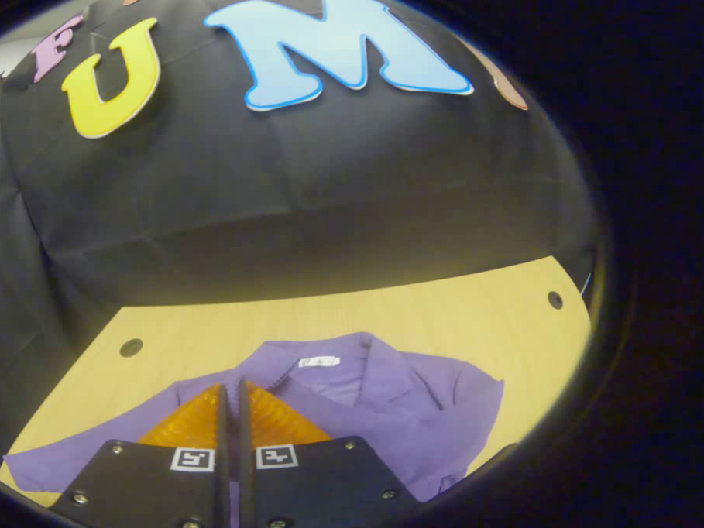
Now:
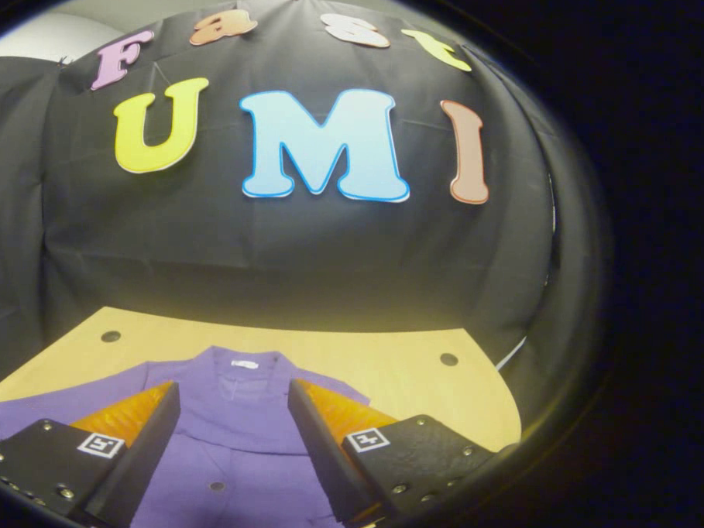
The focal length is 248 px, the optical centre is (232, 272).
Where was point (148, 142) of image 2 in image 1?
[106, 97]
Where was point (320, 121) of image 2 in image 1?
[317, 17]
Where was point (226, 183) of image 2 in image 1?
[221, 105]
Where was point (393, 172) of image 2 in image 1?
[439, 62]
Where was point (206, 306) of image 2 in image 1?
[248, 281]
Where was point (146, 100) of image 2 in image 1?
[91, 62]
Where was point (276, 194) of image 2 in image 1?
[300, 99]
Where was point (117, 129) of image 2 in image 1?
[70, 102]
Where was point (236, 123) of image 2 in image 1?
[208, 41]
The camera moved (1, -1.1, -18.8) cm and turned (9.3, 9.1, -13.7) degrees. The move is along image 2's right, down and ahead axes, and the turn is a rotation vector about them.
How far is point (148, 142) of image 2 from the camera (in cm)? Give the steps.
Same point in image 1: (106, 97)
Lens distortion: too large to triangulate
Depth by eye: about 54.9 cm
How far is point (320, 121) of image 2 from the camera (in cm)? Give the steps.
Same point in image 1: (317, 17)
Lens distortion: too large to triangulate
Depth by eye: about 40.8 cm
